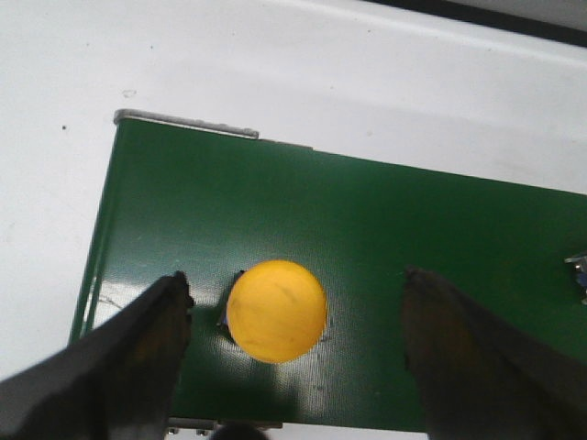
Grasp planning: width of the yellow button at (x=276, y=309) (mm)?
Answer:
~37 mm.
